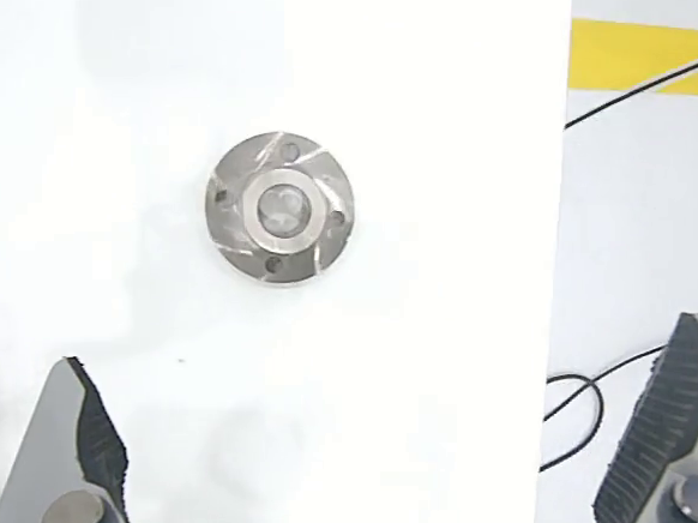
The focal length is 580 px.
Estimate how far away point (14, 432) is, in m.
0.220
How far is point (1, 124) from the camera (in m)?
0.196
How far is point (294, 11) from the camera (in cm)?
21.0
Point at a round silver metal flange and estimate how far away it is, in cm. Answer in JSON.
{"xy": [277, 194], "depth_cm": 21.8}
